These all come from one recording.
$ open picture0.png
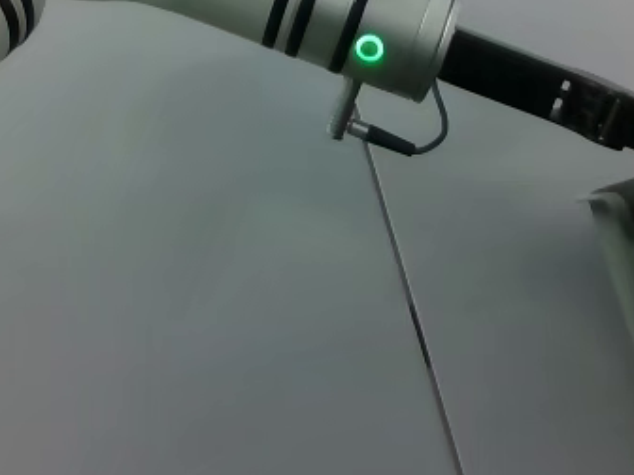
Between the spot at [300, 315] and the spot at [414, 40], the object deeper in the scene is the spot at [300, 315].
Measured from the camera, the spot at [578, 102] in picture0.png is 526 millimetres away.
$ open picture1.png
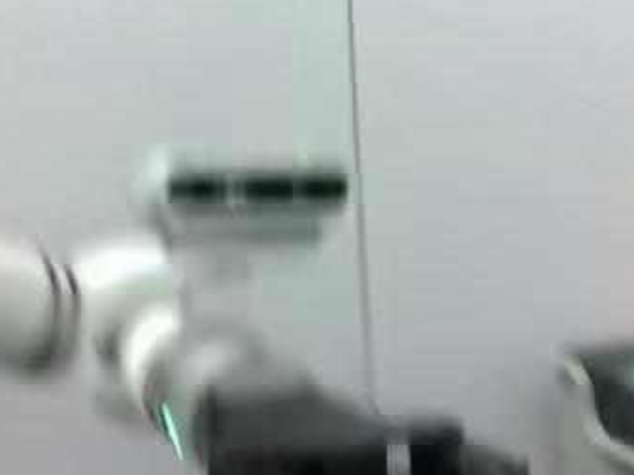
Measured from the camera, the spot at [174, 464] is 731 millimetres away.
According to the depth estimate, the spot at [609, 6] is 763 millimetres from the camera.
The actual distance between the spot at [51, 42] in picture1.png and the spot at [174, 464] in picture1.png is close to 274 millimetres.
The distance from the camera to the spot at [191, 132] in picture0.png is 666 millimetres.
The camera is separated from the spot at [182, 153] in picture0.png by 666 millimetres.
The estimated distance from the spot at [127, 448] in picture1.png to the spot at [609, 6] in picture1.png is 428 millimetres.
